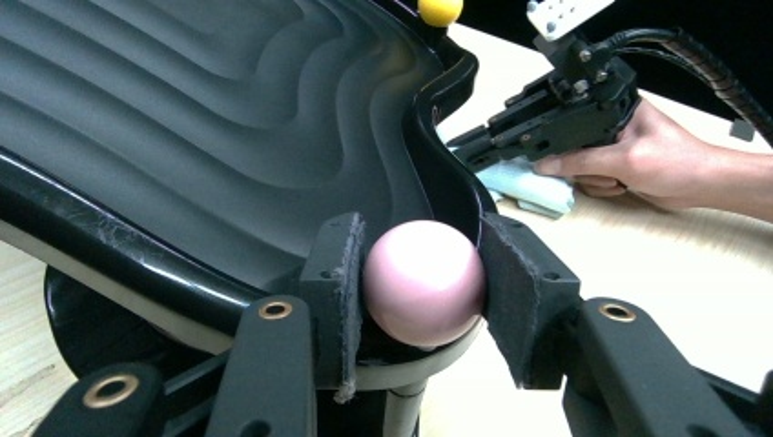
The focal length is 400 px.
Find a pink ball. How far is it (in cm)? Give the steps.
Position in the image: (423, 281)
Endpoints: (363, 285), (484, 285)
Size in pixels = 484 − 363 = 121 px
Real size ≈ 2.8 cm
Distance from the camera = focal length × real size / size in pixels = 400 × 2.8 / 121 = 9.3 cm
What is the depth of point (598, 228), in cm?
31.5
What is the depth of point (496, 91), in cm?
47.5
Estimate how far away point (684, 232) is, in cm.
31.9
